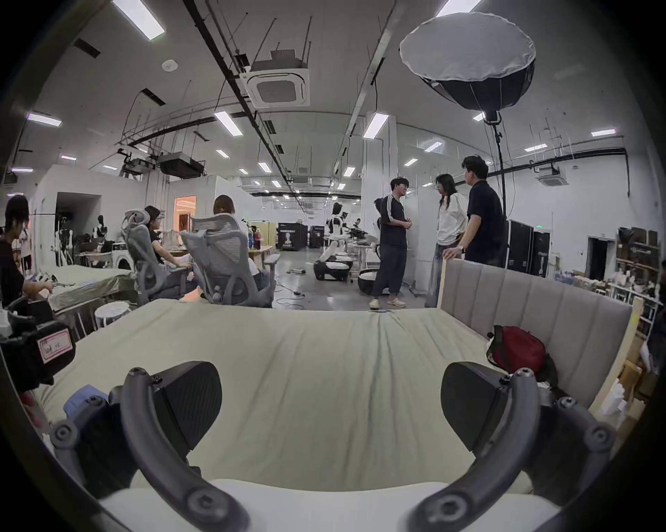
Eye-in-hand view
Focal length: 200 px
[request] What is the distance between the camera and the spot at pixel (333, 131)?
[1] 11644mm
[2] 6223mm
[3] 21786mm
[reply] 2
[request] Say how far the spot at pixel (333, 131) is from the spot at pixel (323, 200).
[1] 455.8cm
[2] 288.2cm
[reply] 2
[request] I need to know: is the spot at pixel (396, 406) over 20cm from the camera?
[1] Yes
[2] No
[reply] 1
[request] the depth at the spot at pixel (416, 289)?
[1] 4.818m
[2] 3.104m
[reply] 2
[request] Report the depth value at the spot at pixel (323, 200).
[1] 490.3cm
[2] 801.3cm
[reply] 2
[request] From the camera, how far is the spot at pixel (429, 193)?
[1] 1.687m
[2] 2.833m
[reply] 2
